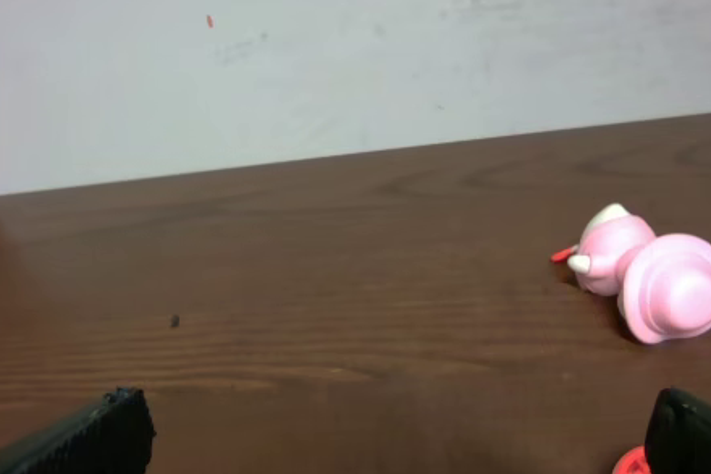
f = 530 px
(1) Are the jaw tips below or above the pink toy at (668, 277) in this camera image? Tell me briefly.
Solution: In the camera image, the jaw tips are below the pink toy at (668, 277).
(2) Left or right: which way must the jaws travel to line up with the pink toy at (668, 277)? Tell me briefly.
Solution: The pink toy at (668, 277) lies to the gripper's right.
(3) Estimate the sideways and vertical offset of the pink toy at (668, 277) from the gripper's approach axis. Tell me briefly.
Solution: Shift 15.7 cm right and 8.0 cm down.
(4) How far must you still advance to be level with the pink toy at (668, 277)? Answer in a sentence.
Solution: Along the tool axis, the pink toy at (668, 277) sits beyond the tool tip by 18.2 cm.
